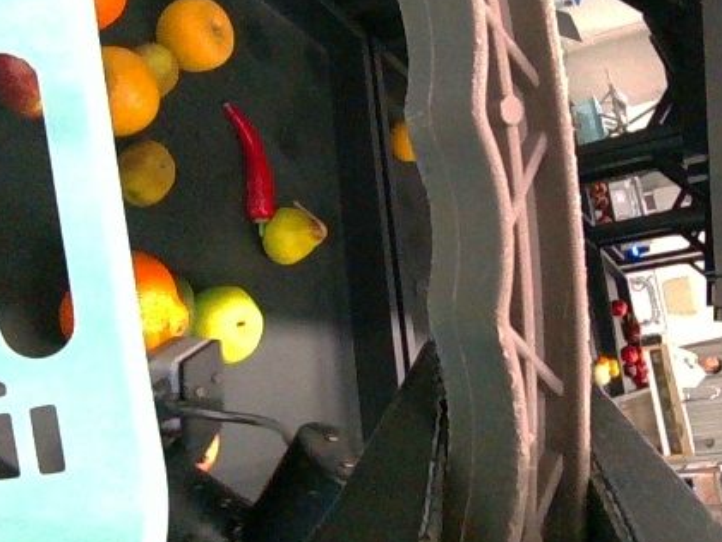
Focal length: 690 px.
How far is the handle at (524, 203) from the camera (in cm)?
7.5
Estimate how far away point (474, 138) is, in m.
0.069
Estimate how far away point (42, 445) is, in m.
0.246
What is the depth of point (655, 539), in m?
0.061
